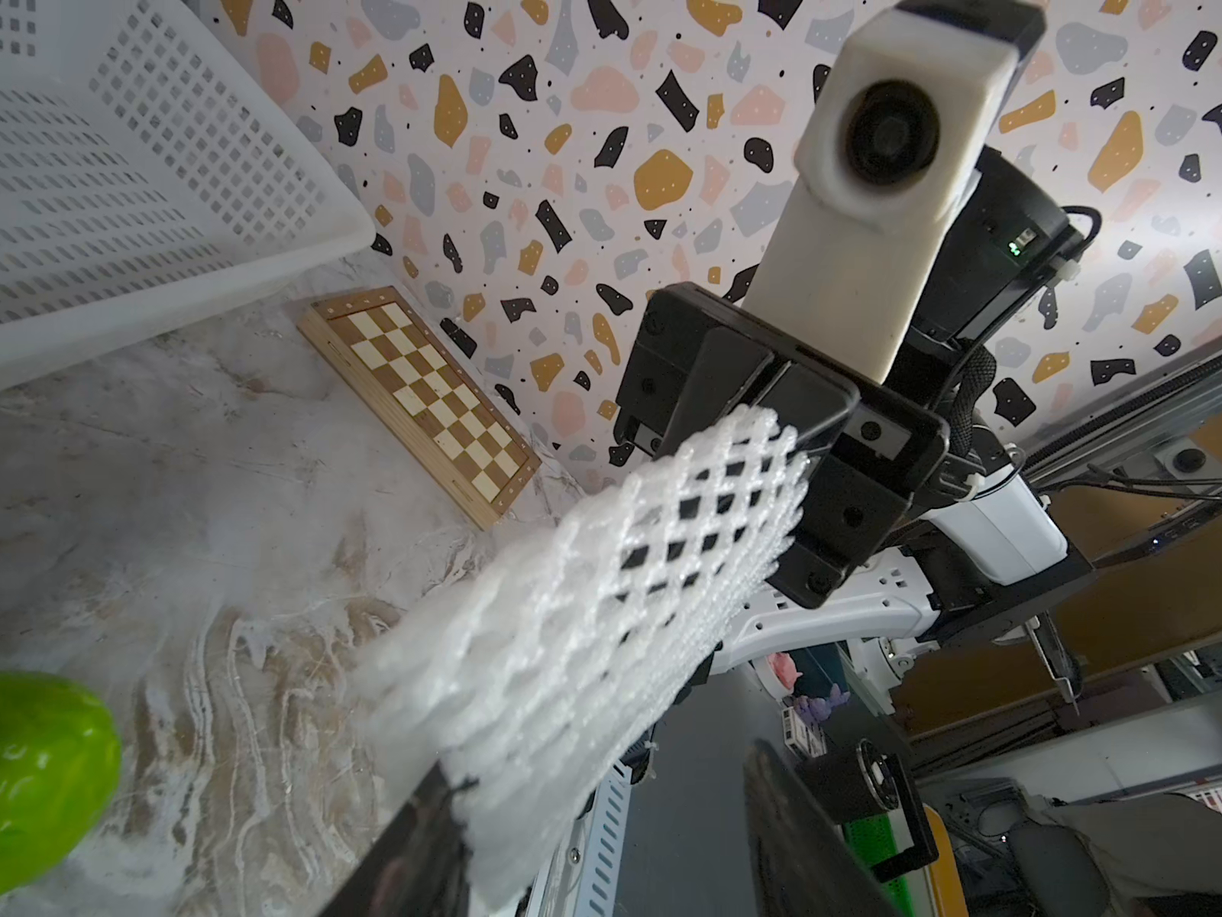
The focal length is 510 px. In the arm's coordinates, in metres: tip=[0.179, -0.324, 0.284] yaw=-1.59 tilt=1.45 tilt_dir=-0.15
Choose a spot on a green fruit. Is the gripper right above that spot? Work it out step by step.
Green fruit: pixel (8, 714)
Spot straight below the gripper: (614, 768)
Error right in the image ≈ -0.094 m
Error up in the image ≈ 0.051 m
Image right, in the arm's axes = (cos(yaw), sin(yaw)) = (cos(-1.59), sin(-1.59)) = (-0.019, -1.000)
Image up, in the arm's axes = (-sin(yaw), cos(yaw)) = (1.000, -0.019)
Move = error right × image right + error up × image up = -0.094 × (-0.019, -1.000) + 0.051 × (1.000, -0.019) = (0.053, 0.093) m
New position = tip + move = (0.179, -0.324) + (0.053, 0.093) = (0.232, -0.231) m
Distance to move = √(0.053² + 0.093²) = 0.107 m
Lined up (within 0.02 m)? 0.107 ≥ 0.02, so no
